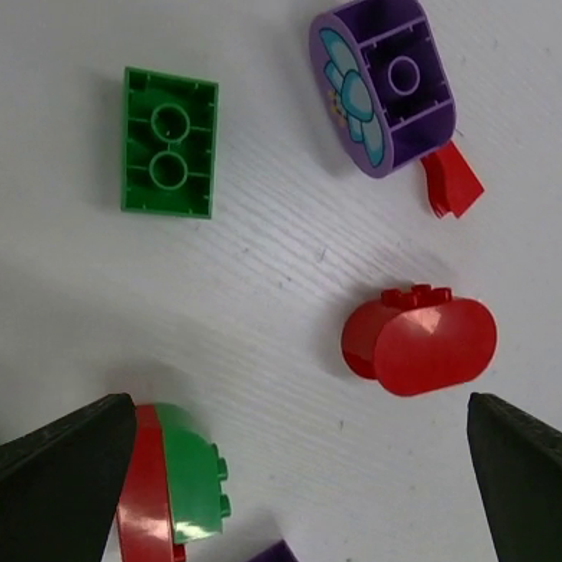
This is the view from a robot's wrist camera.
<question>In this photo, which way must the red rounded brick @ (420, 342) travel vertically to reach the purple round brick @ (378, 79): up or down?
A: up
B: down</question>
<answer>A: up</answer>
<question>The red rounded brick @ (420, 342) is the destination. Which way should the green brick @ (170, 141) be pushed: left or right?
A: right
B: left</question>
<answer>A: right</answer>
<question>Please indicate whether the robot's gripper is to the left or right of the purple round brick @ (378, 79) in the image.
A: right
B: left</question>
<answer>B: left</answer>
